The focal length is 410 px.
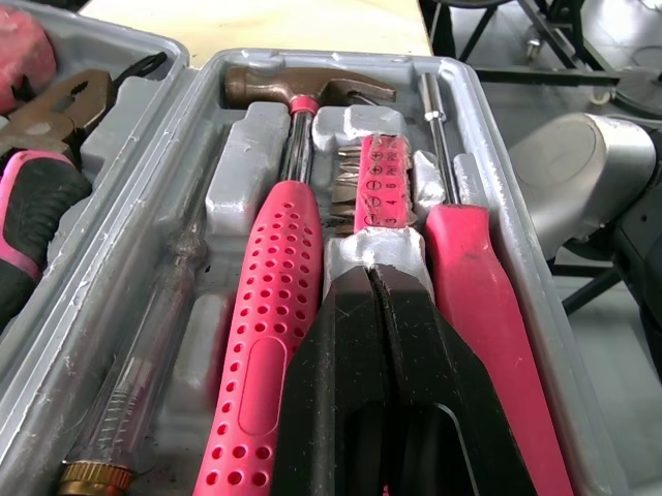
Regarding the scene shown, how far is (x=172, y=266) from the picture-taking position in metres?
0.11

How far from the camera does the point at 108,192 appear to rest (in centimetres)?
12.1

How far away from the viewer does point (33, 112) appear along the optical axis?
143 millimetres

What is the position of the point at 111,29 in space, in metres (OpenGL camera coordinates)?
(-0.094, 0.092, -0.171)

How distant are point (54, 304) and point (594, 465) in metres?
0.12

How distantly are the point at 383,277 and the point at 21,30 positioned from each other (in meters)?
0.18

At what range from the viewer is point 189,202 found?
0.13m

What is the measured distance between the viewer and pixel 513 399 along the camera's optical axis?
82mm

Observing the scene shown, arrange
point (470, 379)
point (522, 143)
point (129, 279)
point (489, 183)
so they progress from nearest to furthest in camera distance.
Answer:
point (470, 379) → point (129, 279) → point (489, 183) → point (522, 143)

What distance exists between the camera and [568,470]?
7.8 centimetres

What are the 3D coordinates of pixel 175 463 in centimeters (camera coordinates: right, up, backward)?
(-3.4, -4.7, -8.9)

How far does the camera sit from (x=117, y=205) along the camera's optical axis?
11.9 cm

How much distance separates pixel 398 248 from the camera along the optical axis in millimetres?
108

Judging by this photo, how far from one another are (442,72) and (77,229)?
0.15 metres

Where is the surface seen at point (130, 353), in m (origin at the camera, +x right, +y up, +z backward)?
(-0.048, -0.025, -0.096)

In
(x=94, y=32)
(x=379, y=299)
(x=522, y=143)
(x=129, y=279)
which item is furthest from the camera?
(x=522, y=143)

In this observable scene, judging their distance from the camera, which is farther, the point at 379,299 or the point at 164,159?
the point at 164,159

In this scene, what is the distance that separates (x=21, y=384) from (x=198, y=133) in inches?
3.73

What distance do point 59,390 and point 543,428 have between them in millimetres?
102

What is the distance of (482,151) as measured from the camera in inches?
5.49

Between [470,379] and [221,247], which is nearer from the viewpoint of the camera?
[470,379]

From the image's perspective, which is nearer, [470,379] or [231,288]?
[470,379]

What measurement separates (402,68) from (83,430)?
0.548 feet
